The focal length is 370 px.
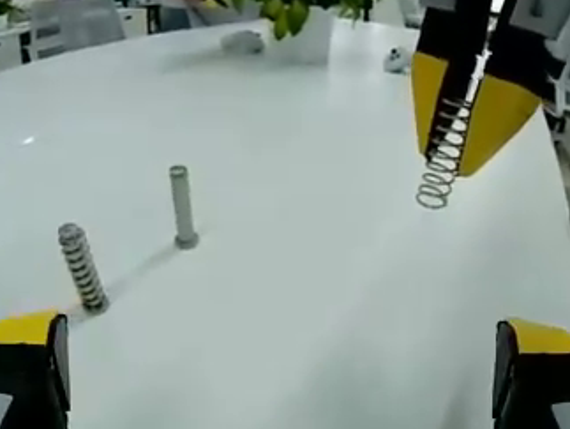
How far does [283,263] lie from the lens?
24.7 centimetres

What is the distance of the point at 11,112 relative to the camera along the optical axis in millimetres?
477

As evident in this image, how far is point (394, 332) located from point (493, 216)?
0.168 metres

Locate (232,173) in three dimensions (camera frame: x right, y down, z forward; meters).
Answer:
(-0.049, -0.037, 0.344)

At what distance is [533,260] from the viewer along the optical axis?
0.244 m

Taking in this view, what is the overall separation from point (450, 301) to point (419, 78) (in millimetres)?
141

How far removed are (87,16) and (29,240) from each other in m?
2.535

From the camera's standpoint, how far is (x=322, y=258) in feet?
0.827

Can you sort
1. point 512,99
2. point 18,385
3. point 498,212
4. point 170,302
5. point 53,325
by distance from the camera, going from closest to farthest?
point 18,385 < point 53,325 < point 512,99 < point 170,302 < point 498,212

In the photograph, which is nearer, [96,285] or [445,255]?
[96,285]

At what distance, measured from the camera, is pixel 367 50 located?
97.9 cm

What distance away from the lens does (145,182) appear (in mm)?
324

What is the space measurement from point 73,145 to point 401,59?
658 millimetres

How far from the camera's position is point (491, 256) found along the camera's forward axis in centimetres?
25.0

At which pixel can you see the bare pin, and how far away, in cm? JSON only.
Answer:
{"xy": [180, 207], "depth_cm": 23.8}

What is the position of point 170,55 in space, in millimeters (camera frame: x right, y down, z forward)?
(-287, -384, 831)

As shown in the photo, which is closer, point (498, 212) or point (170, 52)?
point (498, 212)

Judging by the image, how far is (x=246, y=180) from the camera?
1.100 ft
